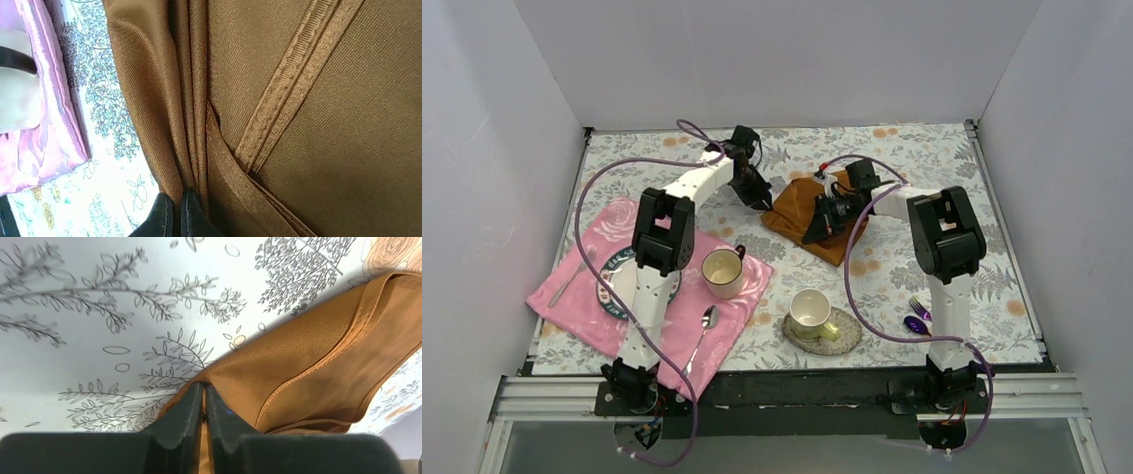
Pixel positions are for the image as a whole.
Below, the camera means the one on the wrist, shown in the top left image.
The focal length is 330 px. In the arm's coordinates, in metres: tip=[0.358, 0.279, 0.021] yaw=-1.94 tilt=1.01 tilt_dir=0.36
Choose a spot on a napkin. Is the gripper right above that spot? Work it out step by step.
Napkin: pixel (308, 120)
Going straight down, the gripper lands at: (194, 196)
Offset right in the picture: about 0.055 m
Offset up in the picture: about 0.038 m
Picture right, in the arm's axes = (cos(yaw), sin(yaw)) = (cos(-1.94), sin(-1.94)) = (-0.361, -0.933)
Picture up, in the arm's axes = (-sin(yaw), cos(yaw)) = (0.933, -0.361)
Move = offset right * picture right + offset up * picture up = 0.055 * (-0.361, -0.933) + 0.038 * (0.933, -0.361) = (0.016, -0.065) m
New position = tip + move = (0.358, 0.279) + (0.016, -0.065) = (0.374, 0.214) m
Length of the move = sqrt(0.016^2 + (-0.065)^2) = 0.067 m
Lined up (within 0.02 m)? 0.067 >= 0.02, so no
